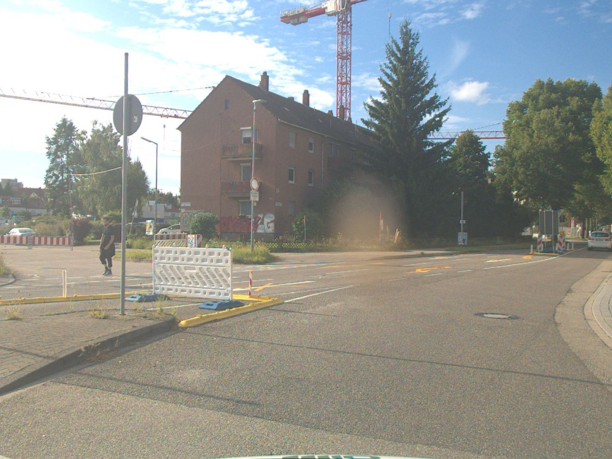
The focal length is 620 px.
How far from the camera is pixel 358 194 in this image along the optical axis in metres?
50.0

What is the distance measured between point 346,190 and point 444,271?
27.9 metres

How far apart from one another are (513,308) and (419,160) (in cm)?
4170

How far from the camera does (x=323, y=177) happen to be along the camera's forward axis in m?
55.4

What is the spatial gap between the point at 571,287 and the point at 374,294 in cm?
701

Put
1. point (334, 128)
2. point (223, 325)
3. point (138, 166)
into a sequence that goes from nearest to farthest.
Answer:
point (223, 325)
point (334, 128)
point (138, 166)

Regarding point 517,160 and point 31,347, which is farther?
point 517,160

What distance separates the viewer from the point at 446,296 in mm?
14666

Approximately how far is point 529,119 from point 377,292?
58161 mm

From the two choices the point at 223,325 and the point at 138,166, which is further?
the point at 138,166

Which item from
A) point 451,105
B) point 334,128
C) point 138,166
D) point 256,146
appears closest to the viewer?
point 256,146

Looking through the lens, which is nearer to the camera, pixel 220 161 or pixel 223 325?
pixel 223 325

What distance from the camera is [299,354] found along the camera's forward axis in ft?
24.5

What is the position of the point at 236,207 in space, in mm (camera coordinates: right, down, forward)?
(-5587, -1715, 49742)

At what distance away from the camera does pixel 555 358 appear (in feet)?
25.1

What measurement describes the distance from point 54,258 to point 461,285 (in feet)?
76.3

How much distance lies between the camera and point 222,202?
5048 centimetres

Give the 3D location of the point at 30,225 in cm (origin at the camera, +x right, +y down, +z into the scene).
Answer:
(-3007, -45, 6711)

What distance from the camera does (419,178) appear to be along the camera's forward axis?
2071 inches

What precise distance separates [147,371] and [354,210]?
4357 cm

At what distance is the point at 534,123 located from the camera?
60.8 m

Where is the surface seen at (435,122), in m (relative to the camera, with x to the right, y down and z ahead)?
(10.90, -8.58, 52.02)

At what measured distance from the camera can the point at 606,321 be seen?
10991 mm
